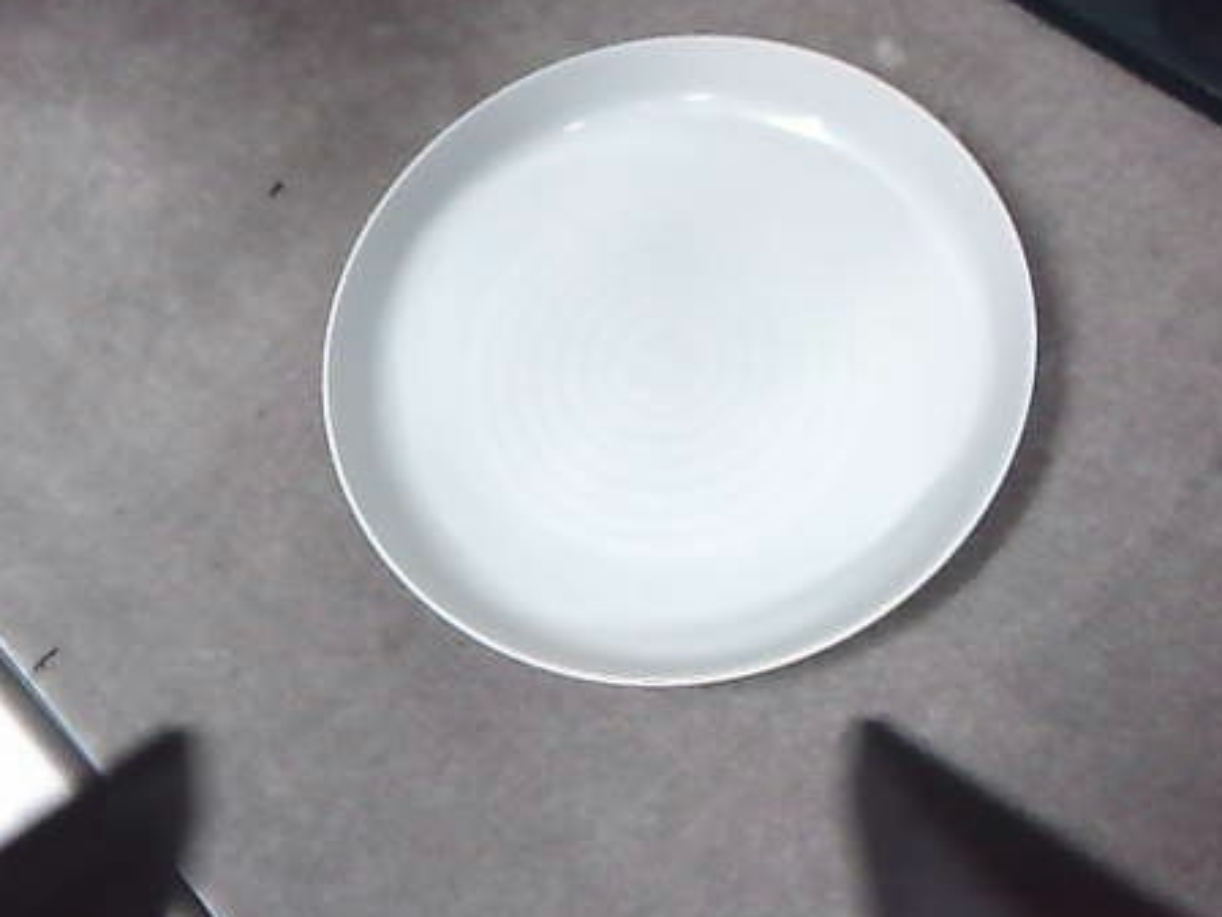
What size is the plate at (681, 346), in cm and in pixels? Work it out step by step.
True size ≈ 18.5 cm
Opposite edges: (325, 360), (1032, 360)
Size in pixels = 1032 − 325 = 707 px
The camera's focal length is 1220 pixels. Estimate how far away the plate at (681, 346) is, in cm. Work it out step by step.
Distance from the camera = focal length × true size / size in pixels = 1220 × 18.5 / 707 = 31.9 cm
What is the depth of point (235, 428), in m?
0.36
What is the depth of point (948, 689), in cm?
29.3
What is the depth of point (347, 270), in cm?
35.1
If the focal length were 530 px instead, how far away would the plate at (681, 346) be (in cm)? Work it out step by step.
Distance from the camera = focal length × true size / size in pixels = 530 × 18.5 / 707 = 13.9 cm
